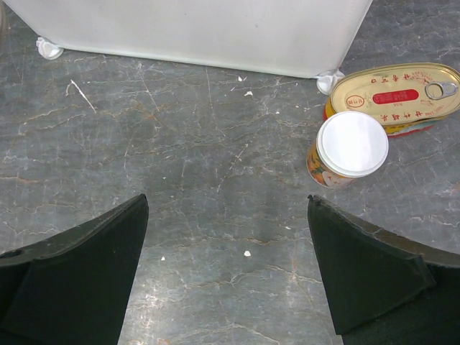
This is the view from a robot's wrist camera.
How wide do my fingers need to spread to hold the small white-topped can?
Answer: 0.085 m
what is distance between the oval gold tin seen at (406,96) and the small white-topped can seen at (348,150)
Answer: 0.115 m
i need the depth for the small white-topped can
Answer: 0.265 m
Please tell me the depth of the oval gold tin seen at (406,96) as seen from the camera.
Answer: 0.310 m
